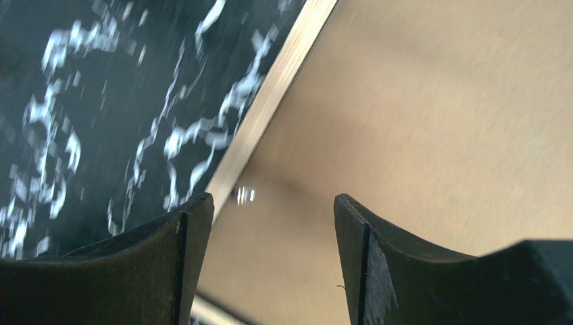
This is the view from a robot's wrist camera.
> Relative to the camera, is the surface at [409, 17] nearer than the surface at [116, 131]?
yes
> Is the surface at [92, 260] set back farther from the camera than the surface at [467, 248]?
no
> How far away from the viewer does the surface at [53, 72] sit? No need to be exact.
8 inches
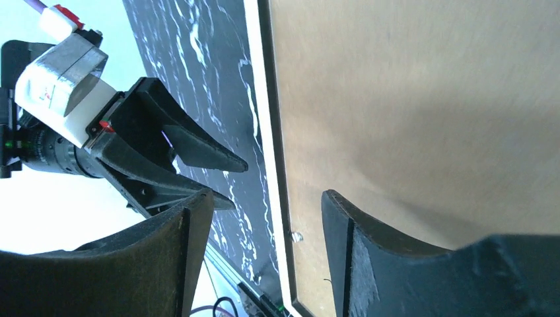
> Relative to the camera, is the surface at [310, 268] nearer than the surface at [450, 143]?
no
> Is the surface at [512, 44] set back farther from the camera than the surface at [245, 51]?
no
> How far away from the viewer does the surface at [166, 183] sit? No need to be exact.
9 inches
